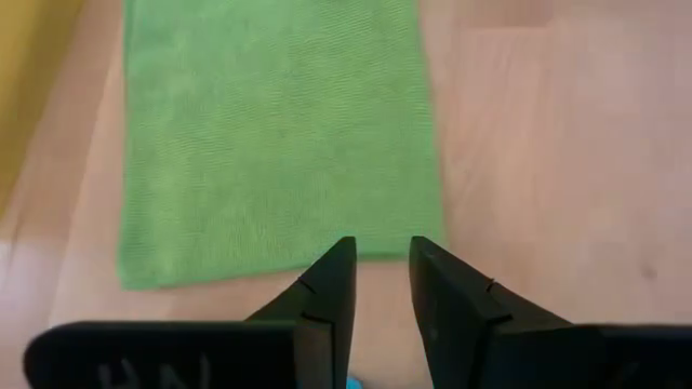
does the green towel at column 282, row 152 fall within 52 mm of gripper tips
No.
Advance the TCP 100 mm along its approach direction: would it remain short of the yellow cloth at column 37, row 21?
Yes.
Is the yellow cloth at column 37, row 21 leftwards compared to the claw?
Yes.
